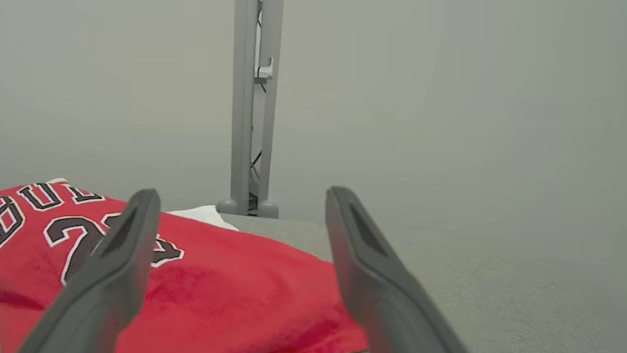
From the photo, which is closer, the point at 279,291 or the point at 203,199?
the point at 279,291

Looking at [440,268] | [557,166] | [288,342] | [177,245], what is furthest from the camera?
[557,166]

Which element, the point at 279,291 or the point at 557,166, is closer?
the point at 279,291

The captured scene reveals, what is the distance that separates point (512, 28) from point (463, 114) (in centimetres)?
14.0

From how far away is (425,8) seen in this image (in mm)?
616

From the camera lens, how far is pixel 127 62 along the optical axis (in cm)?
61.7

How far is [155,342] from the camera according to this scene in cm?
23.7

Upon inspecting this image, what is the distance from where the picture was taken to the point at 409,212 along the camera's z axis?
0.753 meters

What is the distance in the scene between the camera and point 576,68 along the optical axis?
65.2cm

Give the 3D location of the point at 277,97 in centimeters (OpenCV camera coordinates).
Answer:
(-6.0, -12.9, 66.9)

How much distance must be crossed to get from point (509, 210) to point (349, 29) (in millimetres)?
397

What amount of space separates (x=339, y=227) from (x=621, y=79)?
0.728 metres

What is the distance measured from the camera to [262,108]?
0.679 metres

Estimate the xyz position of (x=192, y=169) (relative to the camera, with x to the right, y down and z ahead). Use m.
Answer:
(-0.212, -0.010, 0.705)

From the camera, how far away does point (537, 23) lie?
62.7cm

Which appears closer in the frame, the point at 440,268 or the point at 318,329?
the point at 318,329

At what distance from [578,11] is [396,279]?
69.3 cm

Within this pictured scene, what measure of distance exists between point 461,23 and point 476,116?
0.145 m

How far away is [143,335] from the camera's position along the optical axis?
0.241 metres

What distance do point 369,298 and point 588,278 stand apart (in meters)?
0.460

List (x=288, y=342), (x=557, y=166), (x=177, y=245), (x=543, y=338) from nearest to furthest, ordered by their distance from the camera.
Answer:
(x=288, y=342), (x=177, y=245), (x=543, y=338), (x=557, y=166)

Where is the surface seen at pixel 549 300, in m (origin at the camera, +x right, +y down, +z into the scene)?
(0.196, 0.104, 0.399)

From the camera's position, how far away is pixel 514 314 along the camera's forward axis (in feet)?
1.213
